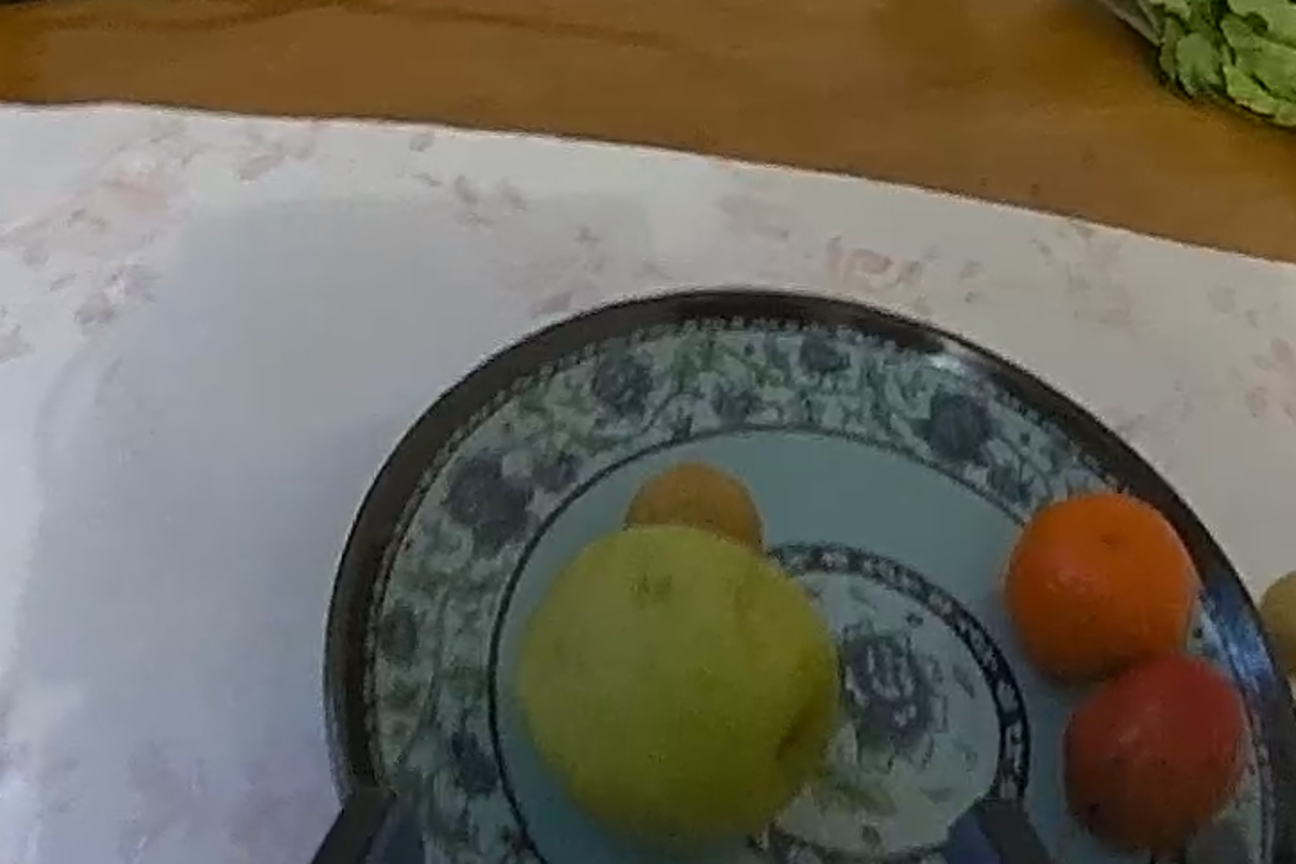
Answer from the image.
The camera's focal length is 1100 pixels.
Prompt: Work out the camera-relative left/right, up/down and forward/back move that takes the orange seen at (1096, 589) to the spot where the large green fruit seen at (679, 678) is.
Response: 7.2 centimetres to the left, 0.9 centimetres down and 4.3 centimetres back.

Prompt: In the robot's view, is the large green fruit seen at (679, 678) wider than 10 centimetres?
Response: No.

